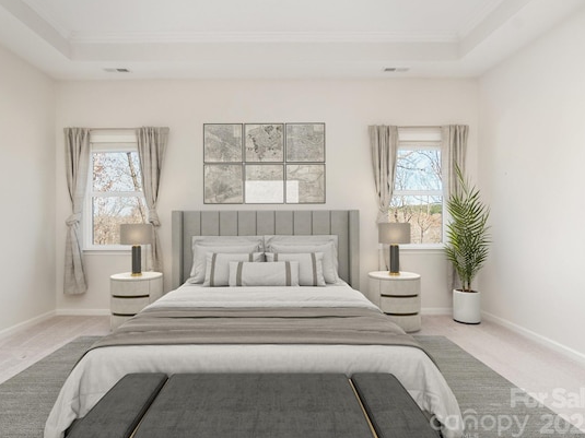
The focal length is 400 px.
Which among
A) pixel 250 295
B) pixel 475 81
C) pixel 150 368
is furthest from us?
pixel 475 81

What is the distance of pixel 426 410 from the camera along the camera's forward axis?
2.16 m

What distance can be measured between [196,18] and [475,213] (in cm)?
355

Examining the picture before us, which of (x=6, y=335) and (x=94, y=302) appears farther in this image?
(x=94, y=302)

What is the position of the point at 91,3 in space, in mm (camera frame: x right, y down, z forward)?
(-1798, -1924, 3527)

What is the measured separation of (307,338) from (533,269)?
281cm

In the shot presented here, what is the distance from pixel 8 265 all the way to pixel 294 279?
289 centimetres

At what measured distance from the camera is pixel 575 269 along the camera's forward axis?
350 cm

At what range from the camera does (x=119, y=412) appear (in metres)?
1.64

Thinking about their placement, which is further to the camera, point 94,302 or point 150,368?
point 94,302

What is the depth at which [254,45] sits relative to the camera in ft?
14.0

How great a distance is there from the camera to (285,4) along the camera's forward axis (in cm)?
361

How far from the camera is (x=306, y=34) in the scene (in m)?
4.22

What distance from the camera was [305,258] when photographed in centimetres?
396

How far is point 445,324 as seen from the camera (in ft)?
14.8

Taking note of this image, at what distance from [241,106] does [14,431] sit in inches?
149

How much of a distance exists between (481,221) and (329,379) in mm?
3444

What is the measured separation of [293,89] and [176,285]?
2.68 m

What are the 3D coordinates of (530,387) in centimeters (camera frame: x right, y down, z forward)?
(165, 117, 289)

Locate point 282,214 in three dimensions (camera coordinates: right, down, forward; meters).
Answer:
(-0.12, -0.05, 4.69)

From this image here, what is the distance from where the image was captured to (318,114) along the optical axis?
191 inches

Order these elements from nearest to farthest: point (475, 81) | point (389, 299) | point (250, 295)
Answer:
1. point (250, 295)
2. point (389, 299)
3. point (475, 81)

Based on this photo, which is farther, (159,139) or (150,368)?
(159,139)
